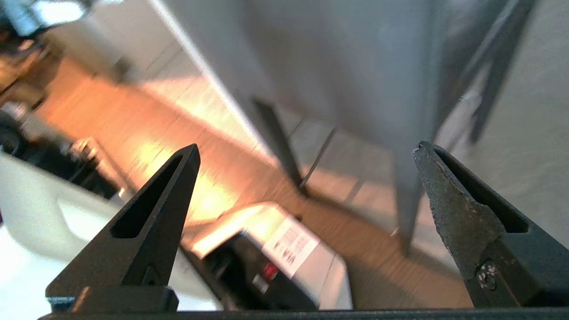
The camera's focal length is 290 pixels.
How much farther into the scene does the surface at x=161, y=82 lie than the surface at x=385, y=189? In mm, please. roughly 740 millimeters
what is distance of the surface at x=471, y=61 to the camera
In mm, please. roughly 352 millimeters
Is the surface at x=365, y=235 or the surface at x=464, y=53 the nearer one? the surface at x=464, y=53
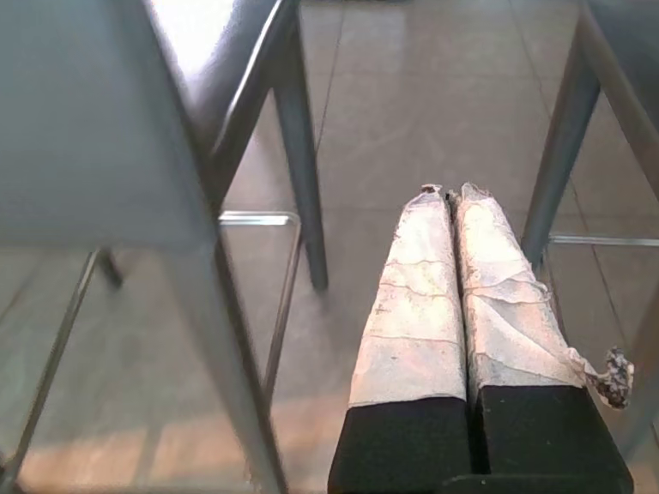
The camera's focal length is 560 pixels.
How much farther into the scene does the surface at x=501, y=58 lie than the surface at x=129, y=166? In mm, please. roughly 1302 millimeters
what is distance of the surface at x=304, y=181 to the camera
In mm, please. roughly 854 millimeters
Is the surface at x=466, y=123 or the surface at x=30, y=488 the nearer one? the surface at x=30, y=488
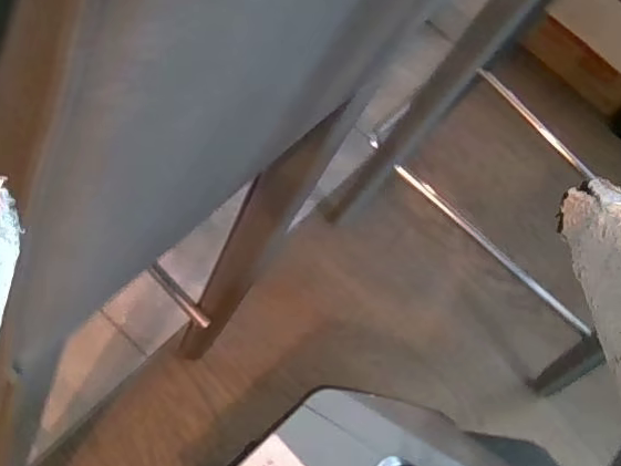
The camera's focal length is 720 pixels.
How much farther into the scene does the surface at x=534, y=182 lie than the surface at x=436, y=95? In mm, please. roughly 571 millimeters
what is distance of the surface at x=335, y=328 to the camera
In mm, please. roughly 1088 millimeters
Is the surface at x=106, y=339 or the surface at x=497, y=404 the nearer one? the surface at x=106, y=339
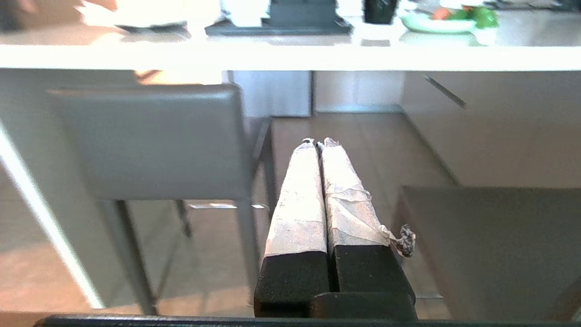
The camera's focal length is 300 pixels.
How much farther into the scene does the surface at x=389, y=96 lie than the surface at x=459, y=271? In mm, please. roughly 1951 millimeters
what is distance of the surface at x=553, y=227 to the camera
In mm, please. roughly 528 millimeters
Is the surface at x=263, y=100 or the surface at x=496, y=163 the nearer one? the surface at x=496, y=163
